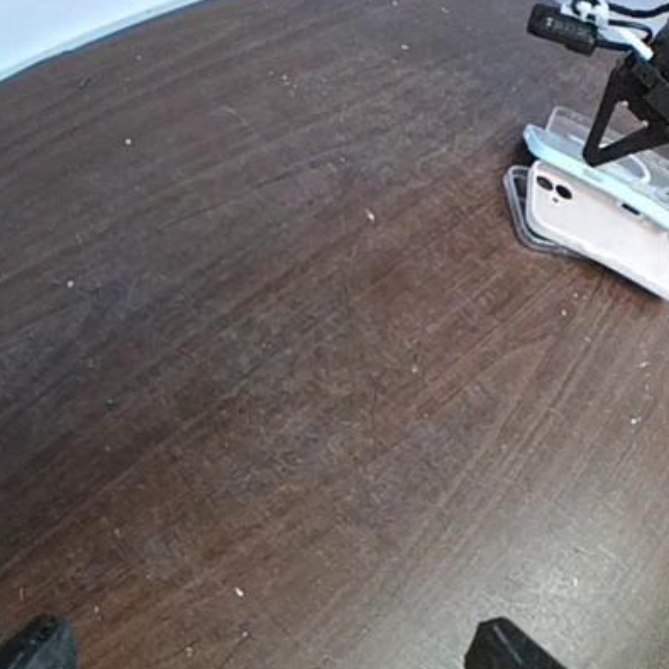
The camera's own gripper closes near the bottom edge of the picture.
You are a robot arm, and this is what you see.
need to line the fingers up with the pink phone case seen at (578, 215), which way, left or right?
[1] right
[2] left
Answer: 1
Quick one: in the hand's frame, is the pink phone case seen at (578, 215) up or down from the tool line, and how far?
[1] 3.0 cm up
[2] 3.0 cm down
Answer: 1
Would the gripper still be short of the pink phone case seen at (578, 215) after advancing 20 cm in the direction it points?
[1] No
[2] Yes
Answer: 2
